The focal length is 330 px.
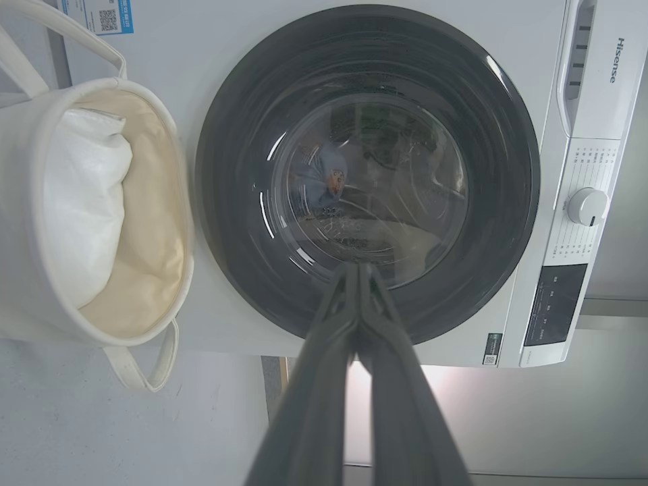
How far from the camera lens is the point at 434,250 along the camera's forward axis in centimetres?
50.7

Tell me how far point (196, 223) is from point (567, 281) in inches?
23.32

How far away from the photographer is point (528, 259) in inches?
18.49

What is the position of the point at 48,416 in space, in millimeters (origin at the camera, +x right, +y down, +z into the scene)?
(-444, 280, 570)

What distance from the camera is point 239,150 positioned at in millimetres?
471

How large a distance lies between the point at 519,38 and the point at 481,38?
4.5 centimetres

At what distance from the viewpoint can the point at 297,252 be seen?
0.535 meters

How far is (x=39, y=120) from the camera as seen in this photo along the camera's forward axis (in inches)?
10.80

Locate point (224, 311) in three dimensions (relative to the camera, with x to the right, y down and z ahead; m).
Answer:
(-0.177, 0.122, 0.617)

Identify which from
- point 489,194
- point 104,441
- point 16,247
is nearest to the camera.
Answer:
point 16,247

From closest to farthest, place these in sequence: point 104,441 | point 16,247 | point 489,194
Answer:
1. point 16,247
2. point 489,194
3. point 104,441

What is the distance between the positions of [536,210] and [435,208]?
0.141 meters

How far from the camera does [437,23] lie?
354 millimetres

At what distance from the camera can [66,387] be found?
23.68 inches

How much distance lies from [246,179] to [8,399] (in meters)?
0.463

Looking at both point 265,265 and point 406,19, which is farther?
point 265,265

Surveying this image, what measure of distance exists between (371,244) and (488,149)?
8.93 inches

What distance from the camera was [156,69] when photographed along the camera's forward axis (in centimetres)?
47.5

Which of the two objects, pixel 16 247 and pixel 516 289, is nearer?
pixel 16 247

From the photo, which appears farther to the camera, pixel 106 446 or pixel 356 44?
pixel 106 446

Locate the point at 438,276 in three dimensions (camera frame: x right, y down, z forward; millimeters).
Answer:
(174, 52, 493)

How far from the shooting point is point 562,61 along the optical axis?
0.362 metres

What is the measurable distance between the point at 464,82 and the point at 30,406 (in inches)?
30.57
